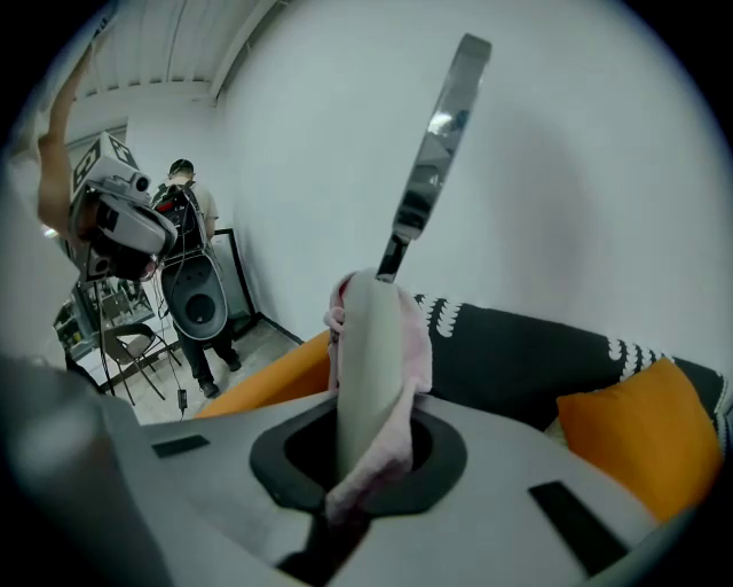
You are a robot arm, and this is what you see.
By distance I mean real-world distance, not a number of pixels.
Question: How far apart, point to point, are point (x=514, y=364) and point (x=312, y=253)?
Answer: 82.0 centimeters

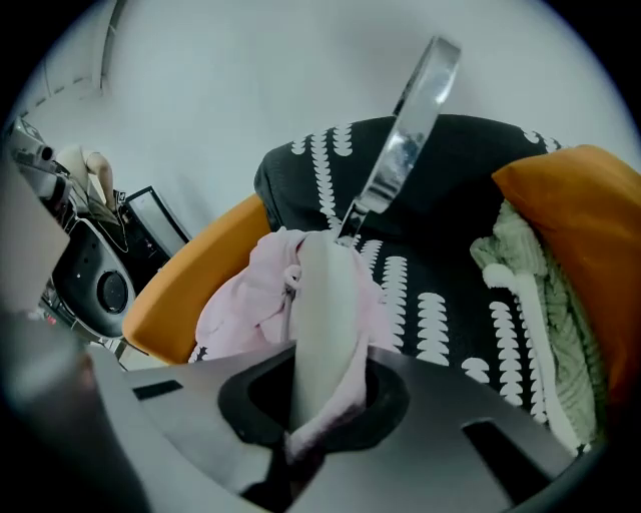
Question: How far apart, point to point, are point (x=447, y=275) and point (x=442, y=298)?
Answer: 6.2 centimeters

